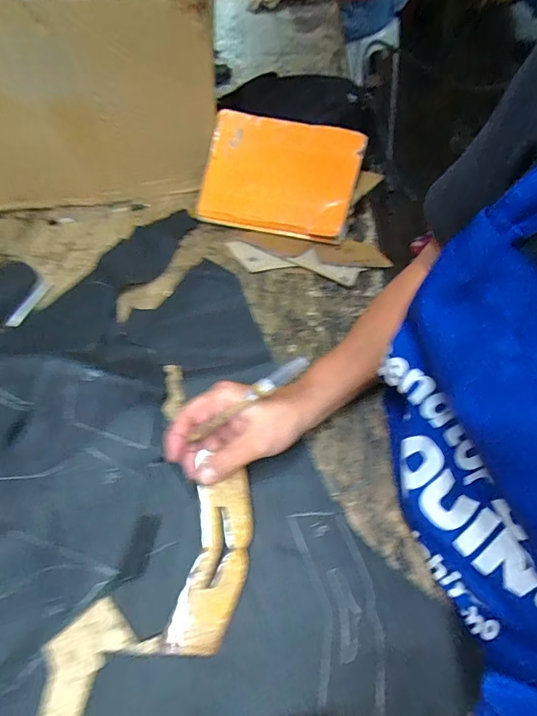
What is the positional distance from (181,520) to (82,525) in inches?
3.26

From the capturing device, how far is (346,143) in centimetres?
48.8

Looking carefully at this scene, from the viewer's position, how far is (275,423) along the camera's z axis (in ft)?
1.02

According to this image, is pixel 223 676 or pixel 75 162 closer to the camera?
pixel 223 676

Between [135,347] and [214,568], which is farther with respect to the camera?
[135,347]

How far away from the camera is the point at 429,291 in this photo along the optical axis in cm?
25.9

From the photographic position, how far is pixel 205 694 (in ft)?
0.86

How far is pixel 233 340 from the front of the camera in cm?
43.4

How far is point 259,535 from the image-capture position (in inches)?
12.43

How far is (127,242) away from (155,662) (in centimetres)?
45.5

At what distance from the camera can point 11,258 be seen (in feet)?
1.71

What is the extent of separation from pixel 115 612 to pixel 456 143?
1.90m

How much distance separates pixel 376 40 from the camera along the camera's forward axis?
1.36 m

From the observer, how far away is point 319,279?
480mm

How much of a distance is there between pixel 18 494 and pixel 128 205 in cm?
41.3

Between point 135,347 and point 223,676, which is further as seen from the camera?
point 135,347

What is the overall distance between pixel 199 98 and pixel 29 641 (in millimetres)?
589

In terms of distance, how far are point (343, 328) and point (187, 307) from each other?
18.3 cm

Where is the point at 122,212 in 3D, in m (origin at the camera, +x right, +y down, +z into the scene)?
(-0.211, -0.210, 0.564)

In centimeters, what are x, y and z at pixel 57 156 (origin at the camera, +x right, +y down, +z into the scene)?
(-27.1, -25.9, 50.2)

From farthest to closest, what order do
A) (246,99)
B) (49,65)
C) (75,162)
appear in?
(246,99) → (75,162) → (49,65)

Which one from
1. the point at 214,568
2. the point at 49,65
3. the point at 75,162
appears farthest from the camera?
the point at 75,162

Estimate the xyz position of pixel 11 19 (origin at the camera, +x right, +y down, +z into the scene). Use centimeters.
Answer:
(-24.8, -32.7, 37.7)
